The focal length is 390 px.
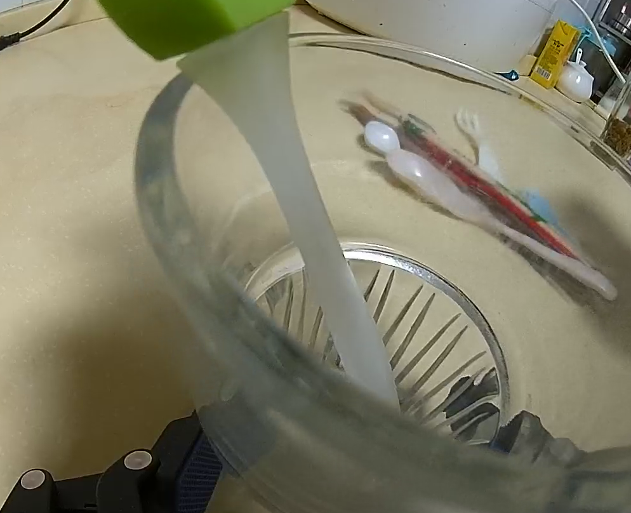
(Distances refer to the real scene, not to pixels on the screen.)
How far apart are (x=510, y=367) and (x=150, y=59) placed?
1.181ft

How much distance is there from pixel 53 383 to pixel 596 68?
3.009 feet

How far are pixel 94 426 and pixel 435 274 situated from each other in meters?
0.155

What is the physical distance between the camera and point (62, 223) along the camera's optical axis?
0.528ft

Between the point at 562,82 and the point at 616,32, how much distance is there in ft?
0.810

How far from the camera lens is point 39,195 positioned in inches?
6.69

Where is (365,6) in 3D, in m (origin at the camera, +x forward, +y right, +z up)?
(0.393, 0.053, 0.299)

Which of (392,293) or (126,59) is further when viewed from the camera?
(126,59)

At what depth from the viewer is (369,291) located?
0.545 feet

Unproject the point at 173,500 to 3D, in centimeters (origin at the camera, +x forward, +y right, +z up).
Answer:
(6.4, -3.0, -4.9)

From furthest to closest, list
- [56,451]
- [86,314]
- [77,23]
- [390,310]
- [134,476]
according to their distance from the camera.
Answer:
[77,23] > [390,310] > [86,314] > [56,451] > [134,476]

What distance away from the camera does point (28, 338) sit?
0.393 feet

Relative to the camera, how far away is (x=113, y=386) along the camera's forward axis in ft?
0.386

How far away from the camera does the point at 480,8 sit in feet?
1.048

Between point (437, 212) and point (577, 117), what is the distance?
19.84 inches

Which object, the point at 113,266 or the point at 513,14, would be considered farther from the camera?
the point at 513,14

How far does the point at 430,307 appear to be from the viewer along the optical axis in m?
0.163

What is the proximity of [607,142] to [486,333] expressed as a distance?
0.405 metres

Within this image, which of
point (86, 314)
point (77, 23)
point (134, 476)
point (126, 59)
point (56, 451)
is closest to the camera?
point (134, 476)

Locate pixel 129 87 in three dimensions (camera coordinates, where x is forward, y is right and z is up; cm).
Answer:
(25.9, -14.6, 13.1)

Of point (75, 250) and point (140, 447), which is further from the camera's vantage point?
point (75, 250)

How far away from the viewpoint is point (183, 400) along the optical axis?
0.120 meters

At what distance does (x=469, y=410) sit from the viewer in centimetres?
13.2
